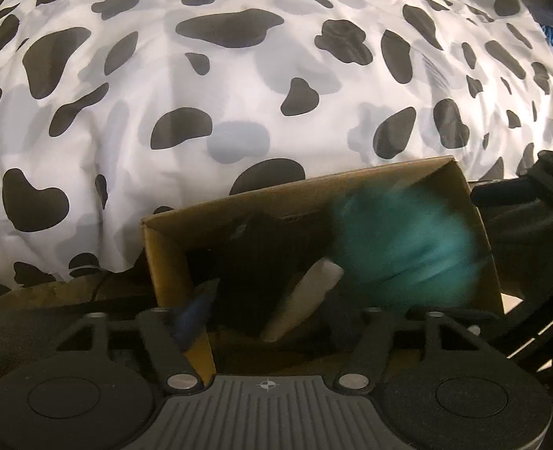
How far into the scene is the brown cardboard box at 200,218, counting from the camera? Reply in plain English.
=> Roughly 189 mm from the viewpoint.
Estimate the camera's range to the black-and-white cow-print duvet at 230,105. Reply in plain English.
=> Roughly 219 mm from the viewpoint.
